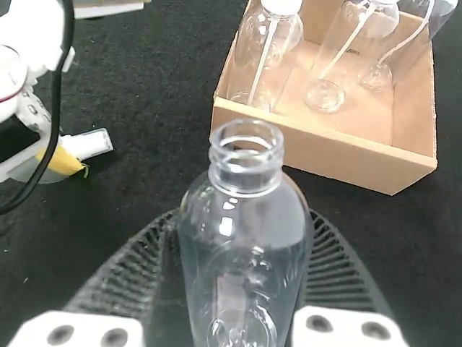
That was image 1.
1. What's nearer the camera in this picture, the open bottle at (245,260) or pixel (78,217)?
open bottle at (245,260)
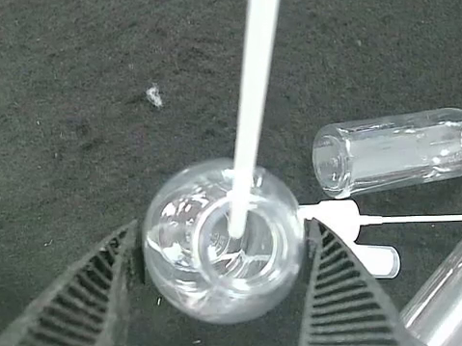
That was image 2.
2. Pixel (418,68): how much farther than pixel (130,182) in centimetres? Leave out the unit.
6.3
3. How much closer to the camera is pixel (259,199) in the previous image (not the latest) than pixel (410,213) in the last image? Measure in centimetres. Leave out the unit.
16.5
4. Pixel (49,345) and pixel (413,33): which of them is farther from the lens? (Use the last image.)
pixel (413,33)
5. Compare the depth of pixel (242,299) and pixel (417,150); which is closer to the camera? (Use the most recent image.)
pixel (242,299)
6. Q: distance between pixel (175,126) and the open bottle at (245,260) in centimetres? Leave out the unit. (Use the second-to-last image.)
18.4
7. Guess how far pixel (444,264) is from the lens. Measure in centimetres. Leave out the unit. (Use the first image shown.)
23.5
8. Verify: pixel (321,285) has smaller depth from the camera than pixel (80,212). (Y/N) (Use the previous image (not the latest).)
Y.
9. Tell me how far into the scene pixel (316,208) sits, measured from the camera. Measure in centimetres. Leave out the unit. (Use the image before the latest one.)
24.6
